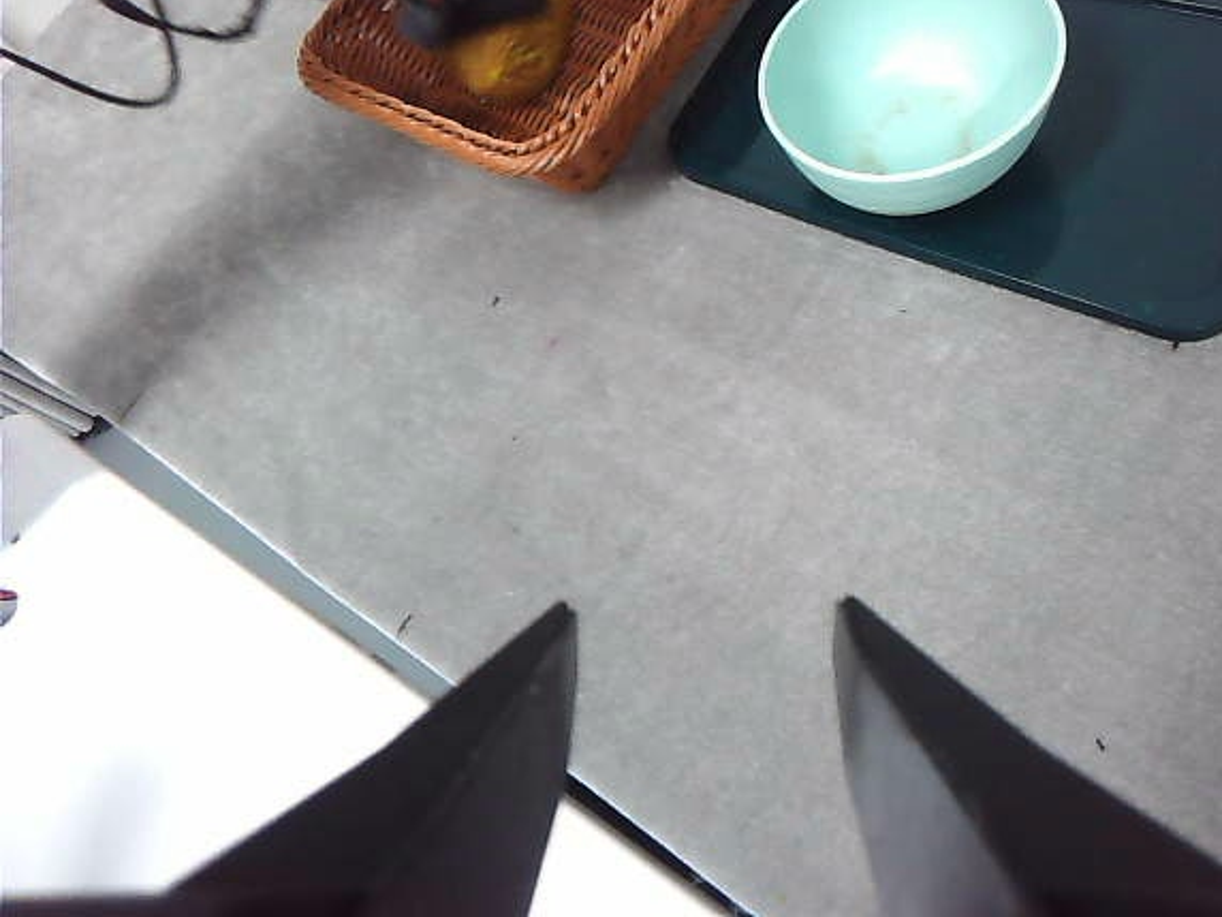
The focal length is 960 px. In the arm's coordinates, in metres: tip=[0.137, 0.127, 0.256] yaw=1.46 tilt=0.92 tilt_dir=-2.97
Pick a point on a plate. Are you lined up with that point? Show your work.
Plate: pixel (1197, 172)
Going straight down, the gripper lands at: (937, 819)
Offset right in the picture ≈ 0.129 m
Offset up in the picture ≈ 0.237 m
Picture right, in the arm's axes = (cos(yaw), sin(yaw)) = (cos(1.46), sin(1.46)) = (0.111, 0.994)
Picture up, in the arm's axes = (-sin(yaw), cos(yaw)) = (-0.994, 0.111)
Move = offset right × picture right + offset up × picture up = 0.129 × (0.111, 0.994) + 0.237 × (-0.994, 0.111) = (-0.221, 0.155) m
New position = tip + move = (0.137, 0.127) + (-0.221, 0.155) = (-0.084, 0.282) m
Distance to move = √((-0.221)² + 0.155²) = 0.270 m
Lined up (within 0.02 m)? 0.270 ≥ 0.02, so no
